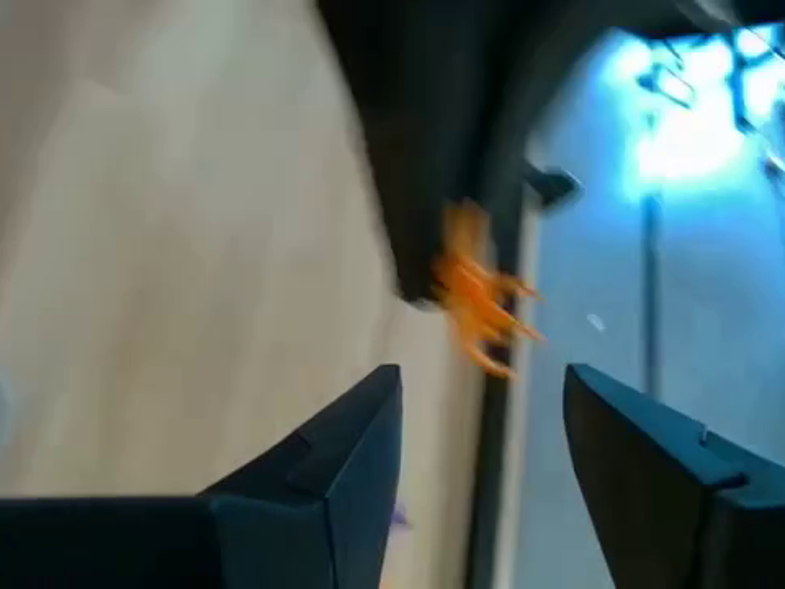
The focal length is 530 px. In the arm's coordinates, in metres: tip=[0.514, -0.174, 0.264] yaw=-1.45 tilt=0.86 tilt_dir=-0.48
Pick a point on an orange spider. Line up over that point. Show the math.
Orange spider: pixel (475, 288)
Where the gripper would land: (218, 437)
Offset right in the picture ≈ -0.003 m
Offset up in the picture ≈ 0.020 m
Picture right, in the arm's axes = (cos(yaw), sin(yaw)) = (cos(-1.45), sin(-1.45)) = (0.121, -0.993)
Picture up, in the arm's axes = (-sin(yaw), cos(yaw)) = (0.993, 0.121)
Move = offset right × picture right + offset up × picture up = -0.003 × (0.121, -0.993) + 0.020 × (0.993, 0.121) = (0.019, 0.005) m
New position = tip + move = (0.514, -0.174) + (0.019, 0.005) = (0.533, -0.169) m
Length of the move = √(0.019² + 0.005²) = 0.01965 m
Lined up already (within 0.02 m)? 0.01965 < 0.02, so yes
